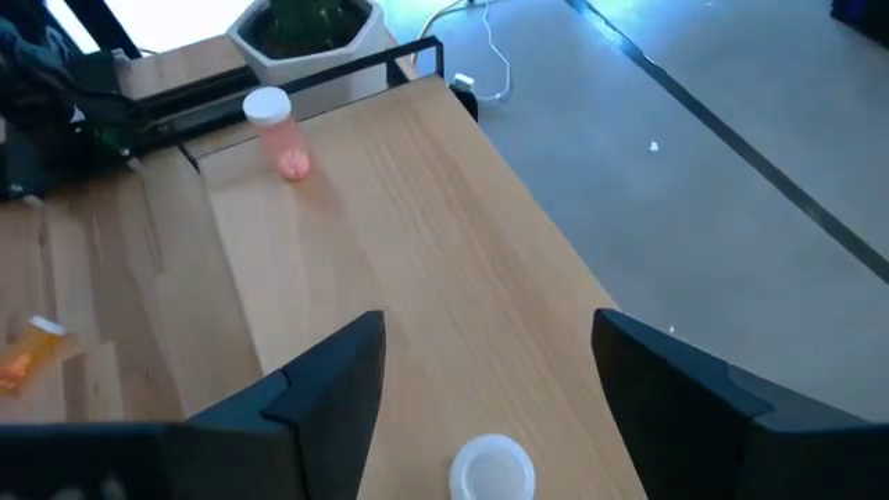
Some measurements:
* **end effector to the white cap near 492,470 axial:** 33 mm
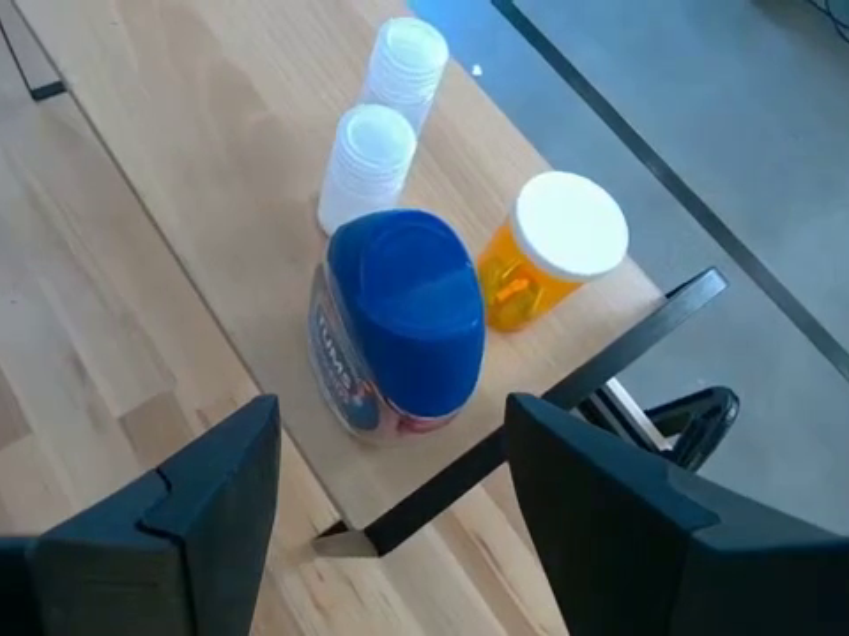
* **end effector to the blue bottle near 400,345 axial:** 53 mm
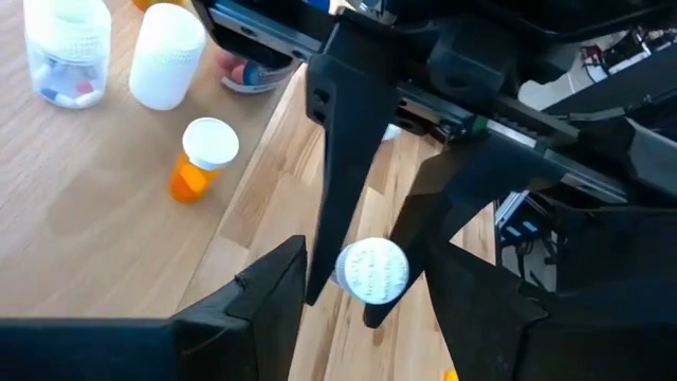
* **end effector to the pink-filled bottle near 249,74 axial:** 165 mm
